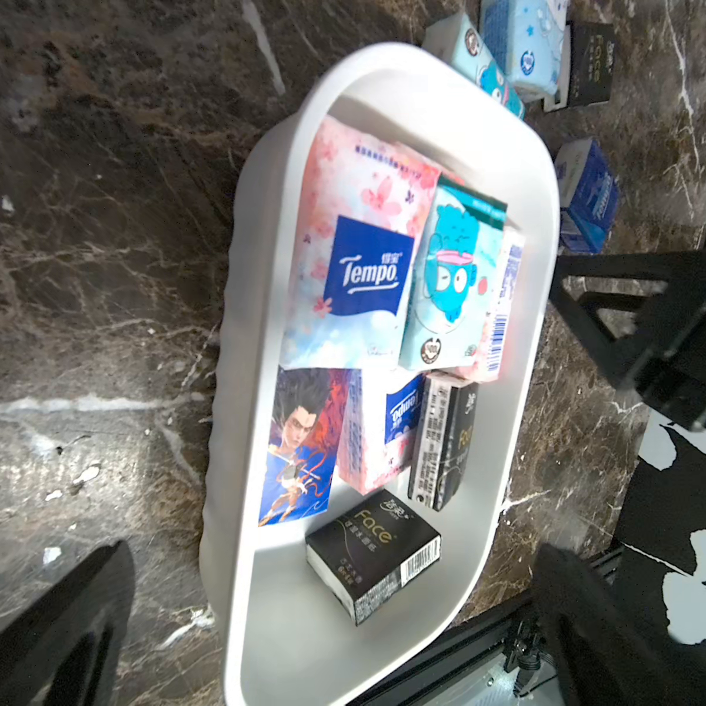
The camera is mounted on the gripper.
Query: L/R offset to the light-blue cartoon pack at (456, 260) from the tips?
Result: 1.8 in right, approximately.
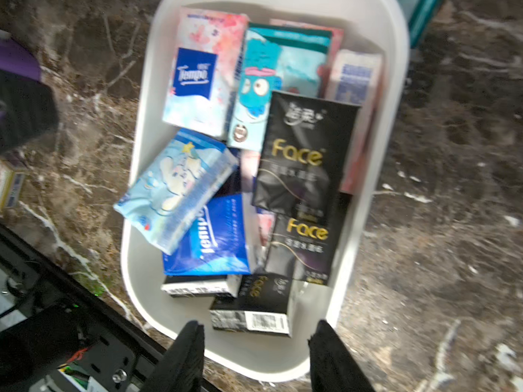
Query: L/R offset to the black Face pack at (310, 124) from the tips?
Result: 1.2 in right, approximately.
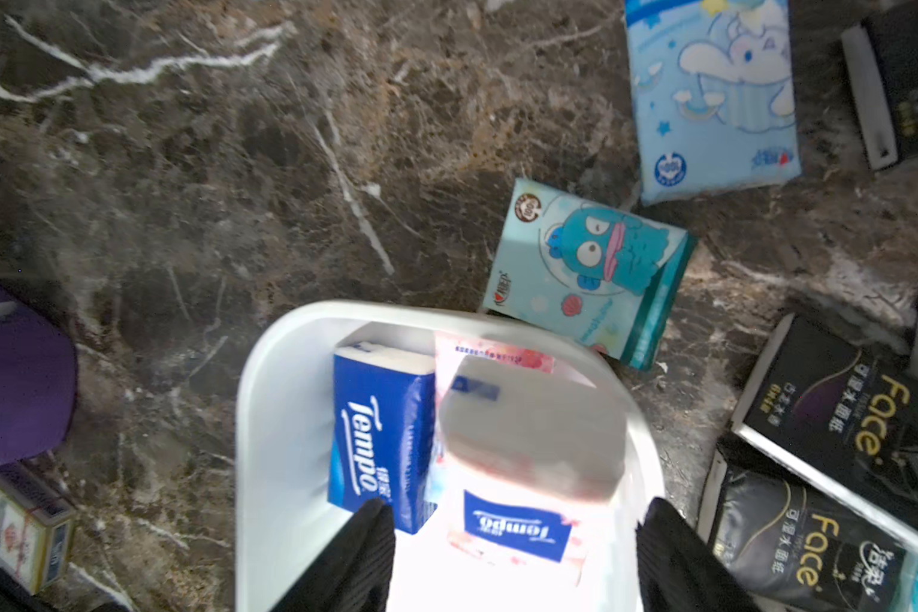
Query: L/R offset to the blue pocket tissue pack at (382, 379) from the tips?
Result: 2.2 in left, approximately.
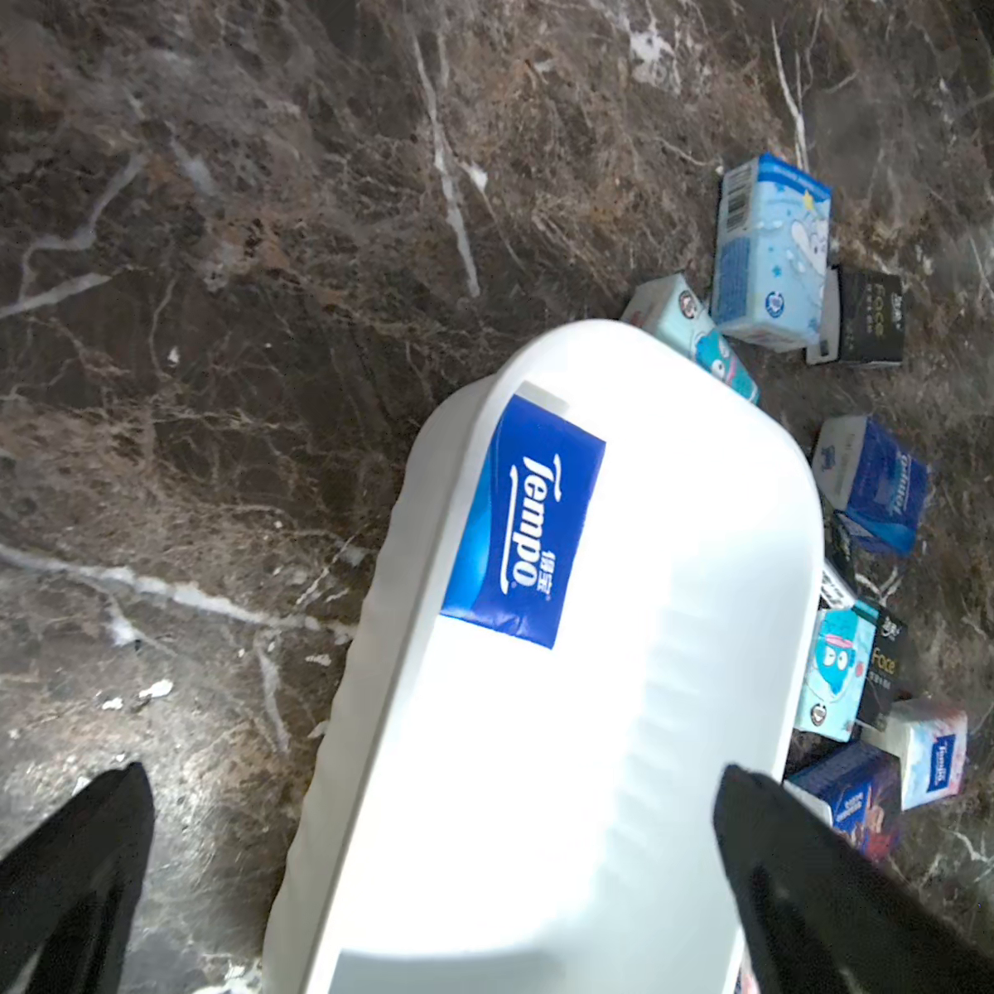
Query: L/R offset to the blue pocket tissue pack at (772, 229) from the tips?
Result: 5.8 in right, approximately.
